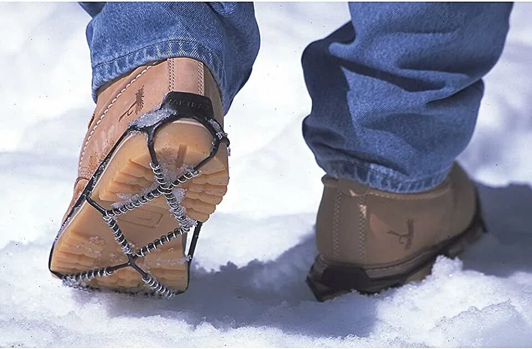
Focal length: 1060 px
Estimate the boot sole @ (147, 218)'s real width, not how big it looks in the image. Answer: 5.0 inches
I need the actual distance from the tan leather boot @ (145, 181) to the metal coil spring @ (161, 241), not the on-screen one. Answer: 3.4 inches
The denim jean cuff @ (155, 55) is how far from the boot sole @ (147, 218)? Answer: 6.1 inches
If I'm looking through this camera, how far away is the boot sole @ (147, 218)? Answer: 39.9 inches
